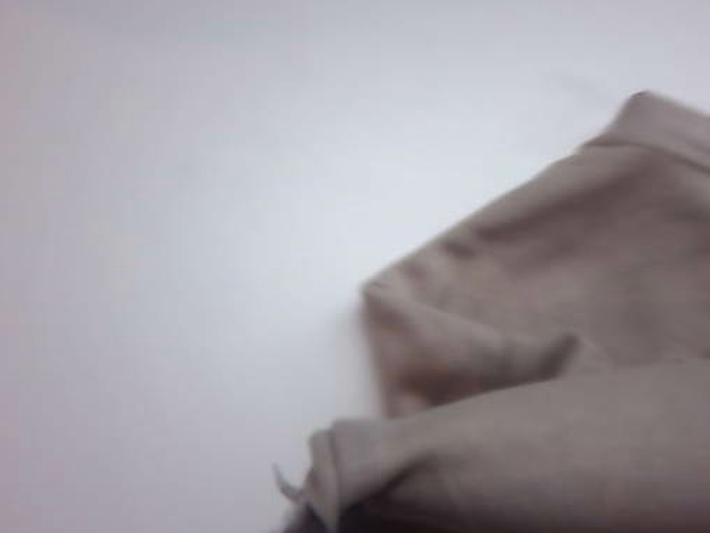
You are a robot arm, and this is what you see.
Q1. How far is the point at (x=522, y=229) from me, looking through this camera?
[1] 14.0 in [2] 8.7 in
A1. [2] 8.7 in

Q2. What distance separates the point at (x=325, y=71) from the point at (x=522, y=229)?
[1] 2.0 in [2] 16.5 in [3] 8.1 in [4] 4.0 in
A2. [4] 4.0 in

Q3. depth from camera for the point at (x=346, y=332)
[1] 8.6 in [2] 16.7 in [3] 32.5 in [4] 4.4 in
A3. [1] 8.6 in

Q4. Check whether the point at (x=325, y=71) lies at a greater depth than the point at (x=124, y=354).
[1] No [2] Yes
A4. [2] Yes

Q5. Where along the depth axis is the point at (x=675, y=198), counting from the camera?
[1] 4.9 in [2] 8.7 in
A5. [2] 8.7 in

